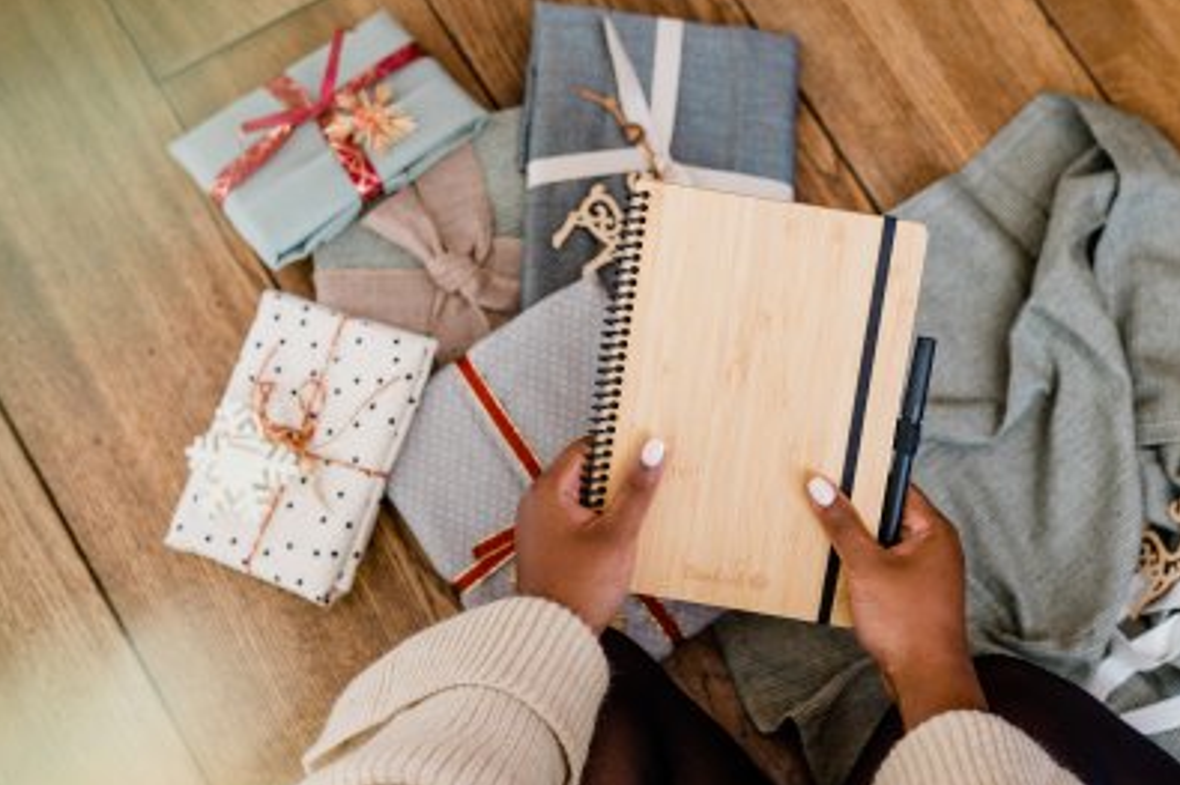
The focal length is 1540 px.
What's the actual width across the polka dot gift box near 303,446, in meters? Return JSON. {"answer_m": 0.114}
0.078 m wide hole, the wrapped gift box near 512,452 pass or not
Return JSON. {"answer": false}
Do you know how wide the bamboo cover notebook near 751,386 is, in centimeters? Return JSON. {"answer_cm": 16.3}
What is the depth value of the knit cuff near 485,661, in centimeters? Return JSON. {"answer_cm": 76.7}
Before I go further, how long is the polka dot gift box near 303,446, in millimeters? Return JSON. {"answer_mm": 172}
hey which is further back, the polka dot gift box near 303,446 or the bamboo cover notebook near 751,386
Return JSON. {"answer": "polka dot gift box"}
